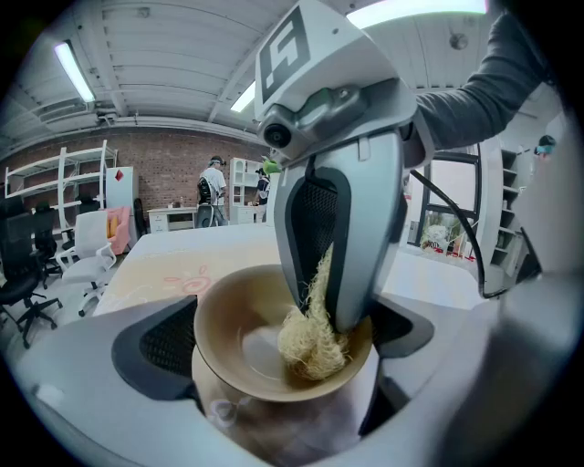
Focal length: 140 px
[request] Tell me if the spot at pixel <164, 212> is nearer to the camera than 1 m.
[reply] No
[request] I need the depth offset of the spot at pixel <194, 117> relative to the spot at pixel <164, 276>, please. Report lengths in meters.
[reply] Looks like 2.07 m.
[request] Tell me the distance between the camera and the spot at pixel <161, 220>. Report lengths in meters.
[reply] It's 1.97 m away.
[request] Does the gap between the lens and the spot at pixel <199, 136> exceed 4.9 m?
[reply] No
